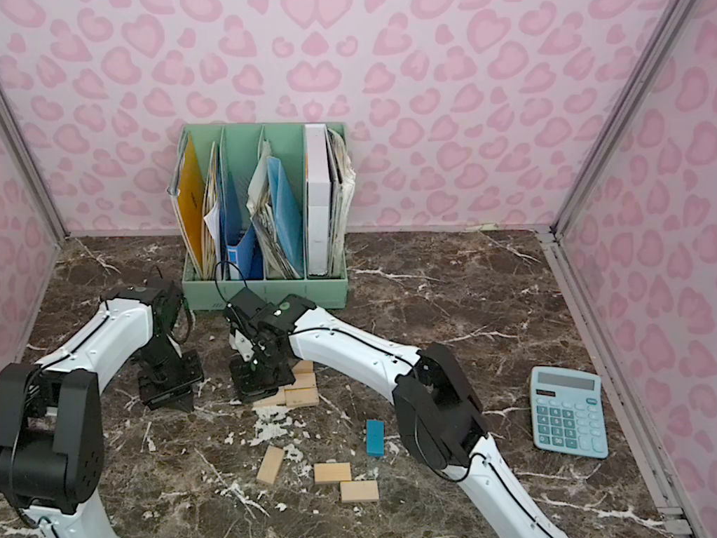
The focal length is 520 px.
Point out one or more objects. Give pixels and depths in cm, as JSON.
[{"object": "small teal rectangular block", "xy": [376, 431], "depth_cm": 91.6}, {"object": "papers and folders stack", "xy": [247, 212], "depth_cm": 95.7}]
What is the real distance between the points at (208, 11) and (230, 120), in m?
0.21
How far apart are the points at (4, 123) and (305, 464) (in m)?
0.85
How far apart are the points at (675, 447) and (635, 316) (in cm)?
24.7
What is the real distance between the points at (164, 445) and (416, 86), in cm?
80.6
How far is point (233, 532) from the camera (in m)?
0.82
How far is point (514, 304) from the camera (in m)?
1.10
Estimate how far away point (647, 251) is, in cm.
100.3
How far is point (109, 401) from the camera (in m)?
0.96
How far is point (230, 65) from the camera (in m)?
0.97
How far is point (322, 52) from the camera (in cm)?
95.5
